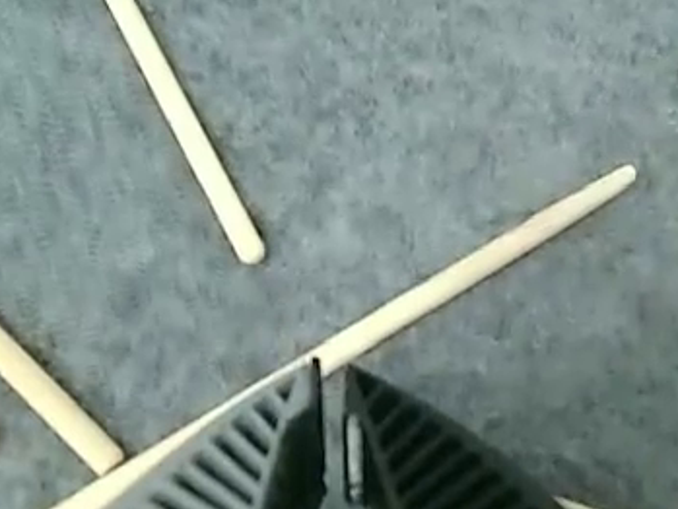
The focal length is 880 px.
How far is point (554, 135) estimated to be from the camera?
0.19 meters

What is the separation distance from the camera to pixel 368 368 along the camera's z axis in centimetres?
16.5

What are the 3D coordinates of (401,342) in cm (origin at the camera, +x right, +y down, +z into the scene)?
(1.2, 1.7, 16.7)

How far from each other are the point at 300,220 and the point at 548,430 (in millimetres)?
63

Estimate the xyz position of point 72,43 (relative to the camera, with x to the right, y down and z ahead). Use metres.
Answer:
(-0.055, -0.043, 0.189)

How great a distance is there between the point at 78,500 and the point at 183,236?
5.2 centimetres

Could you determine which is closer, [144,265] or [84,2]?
[144,265]

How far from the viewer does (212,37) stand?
7.55 inches

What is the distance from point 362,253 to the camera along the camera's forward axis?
17.4 cm

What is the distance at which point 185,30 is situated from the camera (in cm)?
19.2

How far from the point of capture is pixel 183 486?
0.338ft

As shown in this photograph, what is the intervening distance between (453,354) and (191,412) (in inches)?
1.96

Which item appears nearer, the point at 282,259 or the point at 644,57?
the point at 282,259

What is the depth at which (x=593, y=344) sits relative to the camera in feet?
0.55

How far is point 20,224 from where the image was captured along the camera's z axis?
0.17 m

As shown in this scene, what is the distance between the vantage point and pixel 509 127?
18.7 cm

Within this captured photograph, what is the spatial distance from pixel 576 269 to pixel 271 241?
0.202ft

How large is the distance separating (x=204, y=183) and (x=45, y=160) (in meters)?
0.03

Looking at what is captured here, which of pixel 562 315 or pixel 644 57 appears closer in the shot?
pixel 562 315

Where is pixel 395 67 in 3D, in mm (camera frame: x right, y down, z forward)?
(12, -41, 192)
